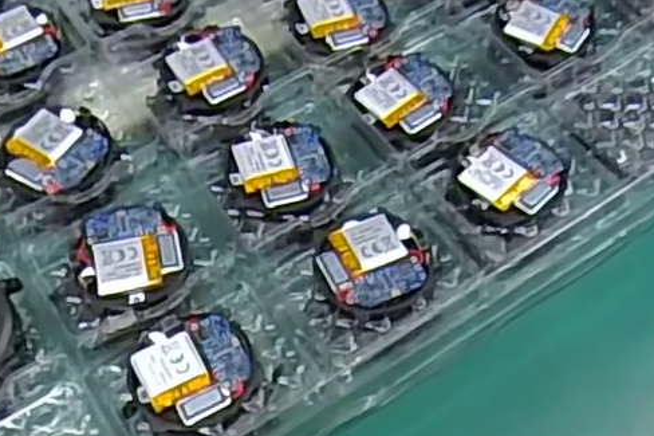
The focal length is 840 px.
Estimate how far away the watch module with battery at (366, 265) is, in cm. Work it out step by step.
Edge pixels: (313, 265), (435, 266)
True size ≈ 4.4 cm
Size in the image = sqrt((435 - 313)^2 + (266 - 265)^2) = 122 px
Depth = focal length * true size / size in the image = 840 * 4.4 / 122 = 30.3 cm
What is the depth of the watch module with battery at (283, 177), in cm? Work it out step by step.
Edge pixels: (215, 184), (335, 184)
True size ≈ 4.7 cm
Size in the image = 335 - 215 = 120 px
Depth = focal length * true size / size in the image = 840 * 4.7 / 120 = 32.9 cm
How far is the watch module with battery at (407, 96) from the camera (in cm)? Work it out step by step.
Edge pixels: (366, 67), (434, 129)
True size ≈ 3.8 cm
Size in the image = sqrt((434 - 366)^2 + (129 - 67)^2) = 92 px
Depth = focal length * true size / size in the image = 840 * 3.8 / 92 = 34.7 cm
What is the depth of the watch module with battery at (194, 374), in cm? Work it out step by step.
Edge pixels: (127, 377), (261, 377)
True size ≈ 4.6 cm
Size in the image = 261 - 127 = 134 px
Depth = focal length * true size / size in the image = 840 * 4.6 / 134 = 28.8 cm
